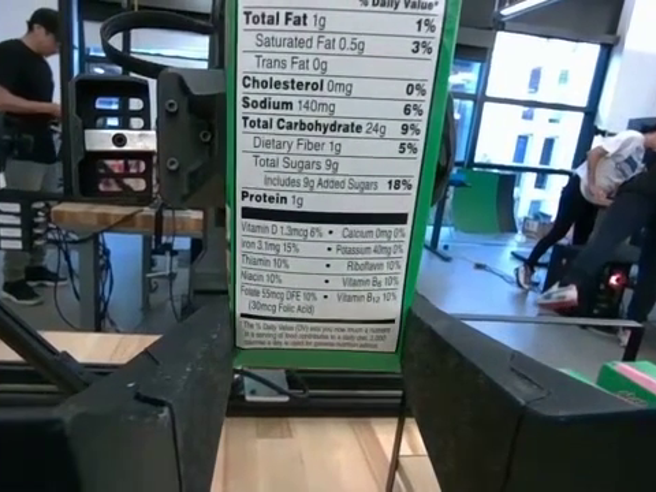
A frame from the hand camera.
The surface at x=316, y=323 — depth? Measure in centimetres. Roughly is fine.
The depth of the surface at x=316, y=323 is 10 cm.
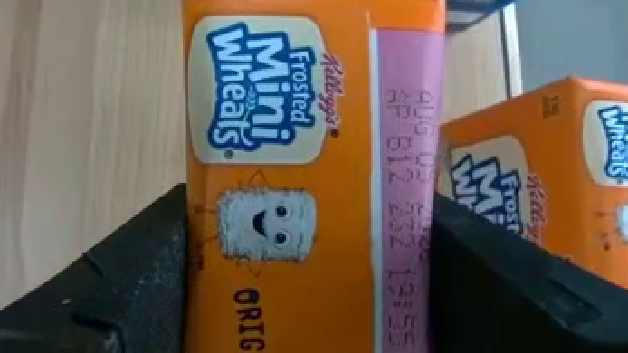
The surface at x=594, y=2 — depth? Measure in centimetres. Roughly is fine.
The depth of the surface at x=594, y=2 is 145 cm.
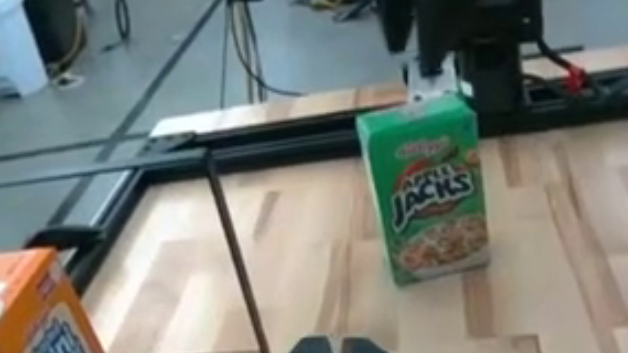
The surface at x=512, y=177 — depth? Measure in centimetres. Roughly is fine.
The depth of the surface at x=512, y=177 is 63 cm.
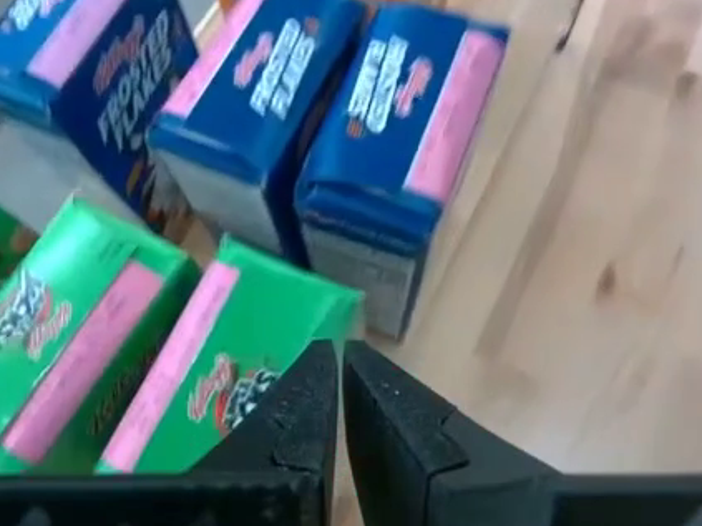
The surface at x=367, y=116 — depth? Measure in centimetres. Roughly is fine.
The depth of the surface at x=367, y=116 is 15 cm.
